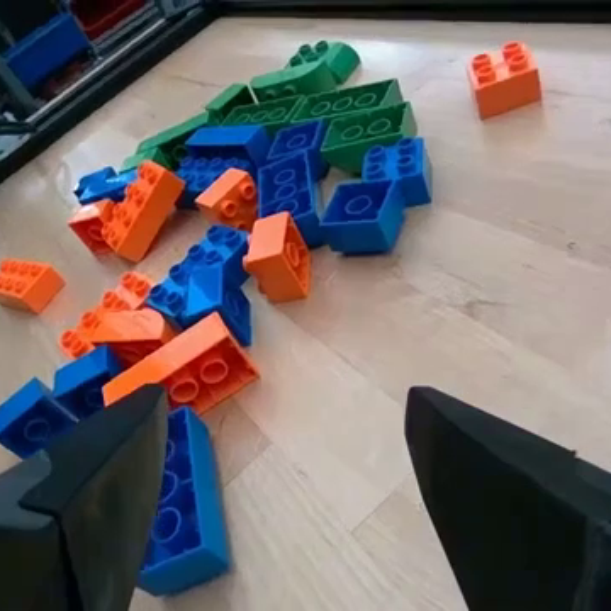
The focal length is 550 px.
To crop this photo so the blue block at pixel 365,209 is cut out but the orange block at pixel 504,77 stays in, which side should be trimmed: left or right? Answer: left
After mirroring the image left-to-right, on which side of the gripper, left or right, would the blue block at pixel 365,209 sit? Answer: left
